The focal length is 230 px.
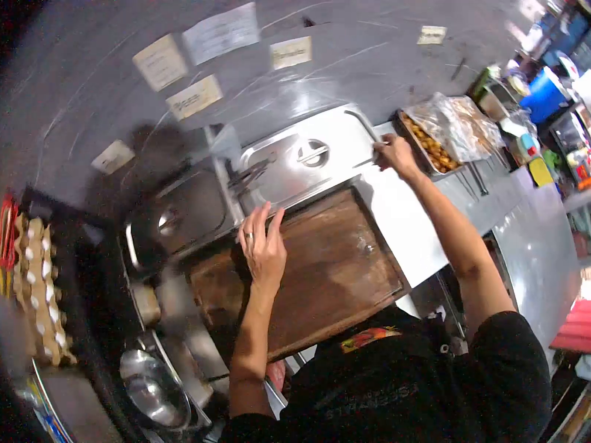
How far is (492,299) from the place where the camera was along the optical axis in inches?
7.56

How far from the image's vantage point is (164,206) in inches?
17.67

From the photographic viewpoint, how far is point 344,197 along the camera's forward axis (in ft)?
1.849

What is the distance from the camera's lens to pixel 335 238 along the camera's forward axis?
0.543m

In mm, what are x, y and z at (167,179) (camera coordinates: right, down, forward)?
(-291, -93, 446)

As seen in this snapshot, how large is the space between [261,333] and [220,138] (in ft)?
1.271

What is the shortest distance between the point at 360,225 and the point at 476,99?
69.0 cm

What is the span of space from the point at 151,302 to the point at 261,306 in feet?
1.239

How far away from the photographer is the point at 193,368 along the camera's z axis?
0.463 meters

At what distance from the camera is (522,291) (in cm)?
46.1

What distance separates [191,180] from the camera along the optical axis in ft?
1.455

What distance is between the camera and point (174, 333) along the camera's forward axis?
50.1cm

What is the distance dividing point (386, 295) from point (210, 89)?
0.554 meters

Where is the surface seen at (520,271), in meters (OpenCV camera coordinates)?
(0.780, 0.182, 0.480)

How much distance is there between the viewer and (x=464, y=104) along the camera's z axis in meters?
0.593

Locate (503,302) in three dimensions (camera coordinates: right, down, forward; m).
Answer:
(0.255, 0.104, 0.178)
